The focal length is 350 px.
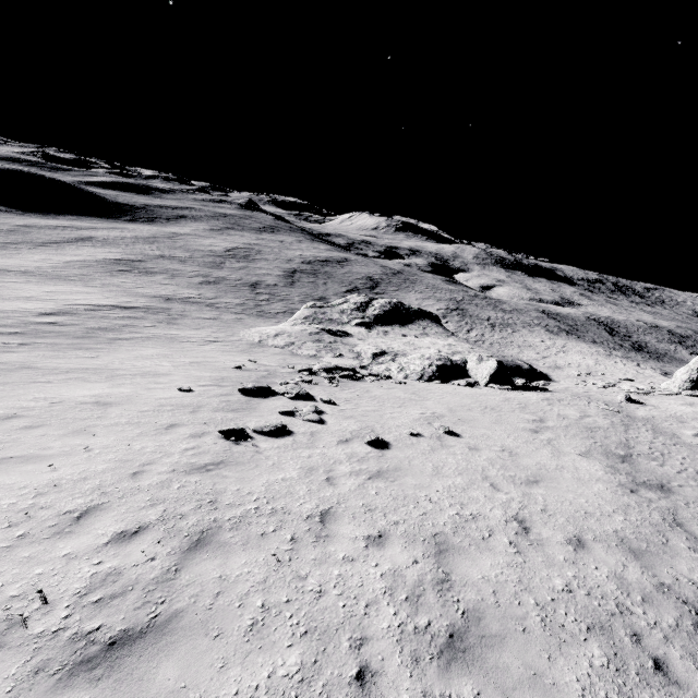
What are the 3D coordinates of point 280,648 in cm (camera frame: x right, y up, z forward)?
(-82, -360, 419)

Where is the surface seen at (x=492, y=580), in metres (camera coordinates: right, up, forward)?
(2.33, -3.76, 5.66)

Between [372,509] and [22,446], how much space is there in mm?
8144

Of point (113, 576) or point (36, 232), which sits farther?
point (36, 232)

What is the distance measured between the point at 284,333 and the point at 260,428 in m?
21.5

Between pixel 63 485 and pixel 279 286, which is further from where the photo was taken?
pixel 279 286

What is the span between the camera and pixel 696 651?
16.5 ft

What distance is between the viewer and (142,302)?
36.8 metres

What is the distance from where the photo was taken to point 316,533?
20.4 ft

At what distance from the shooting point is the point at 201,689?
12.0 ft

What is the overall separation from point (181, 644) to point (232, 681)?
771mm

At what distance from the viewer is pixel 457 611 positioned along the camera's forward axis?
16.5 ft

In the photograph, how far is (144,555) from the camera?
17.2ft

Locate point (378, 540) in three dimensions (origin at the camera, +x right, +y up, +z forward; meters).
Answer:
(0.54, -3.43, 6.25)

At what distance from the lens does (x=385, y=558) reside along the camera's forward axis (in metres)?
5.84

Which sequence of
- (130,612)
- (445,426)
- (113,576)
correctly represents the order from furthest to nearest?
(445,426), (113,576), (130,612)

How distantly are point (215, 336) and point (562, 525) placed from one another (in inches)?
1051

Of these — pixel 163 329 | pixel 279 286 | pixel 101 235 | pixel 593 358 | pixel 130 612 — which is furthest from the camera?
pixel 101 235

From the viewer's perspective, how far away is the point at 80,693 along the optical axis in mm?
3480

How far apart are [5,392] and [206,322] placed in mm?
22939

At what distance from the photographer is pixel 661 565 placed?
6680mm

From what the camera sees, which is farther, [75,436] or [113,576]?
[75,436]

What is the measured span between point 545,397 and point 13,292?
4312 centimetres
